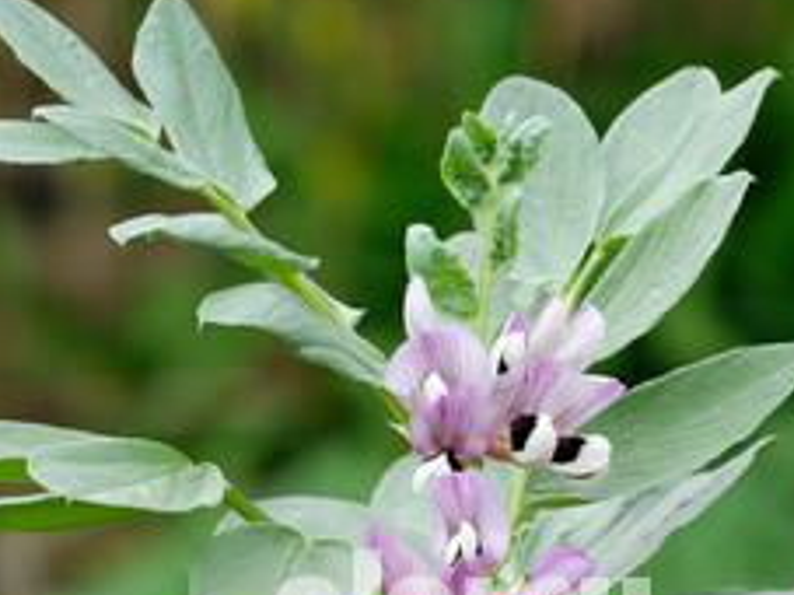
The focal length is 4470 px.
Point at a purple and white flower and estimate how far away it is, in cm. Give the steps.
Location: (501, 390)
Endpoints: (386, 372), (610, 404)
Span in pixels = sqrt((610 - 386)^2 + (404 - 372)^2) = 226 px
True span ≈ 4.7 cm
Depth = focal length * true span / span in pixels = 4470 * 4.7 / 226 = 93.0 cm
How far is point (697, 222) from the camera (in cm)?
97.0
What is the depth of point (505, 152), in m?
0.94
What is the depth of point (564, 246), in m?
0.99
